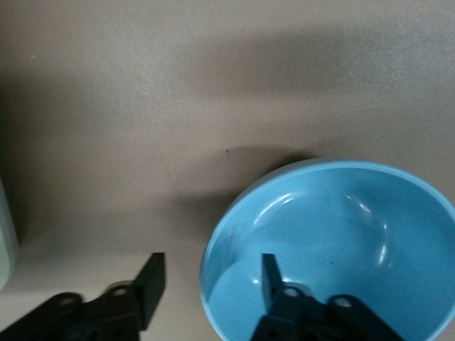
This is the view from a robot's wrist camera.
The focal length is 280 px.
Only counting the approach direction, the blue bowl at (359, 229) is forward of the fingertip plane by 1.6 cm.
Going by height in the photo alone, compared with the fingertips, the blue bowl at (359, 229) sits higher.
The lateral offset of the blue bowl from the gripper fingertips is 9.4 cm to the right.
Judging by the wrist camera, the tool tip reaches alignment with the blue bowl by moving up.
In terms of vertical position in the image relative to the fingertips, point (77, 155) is further up.
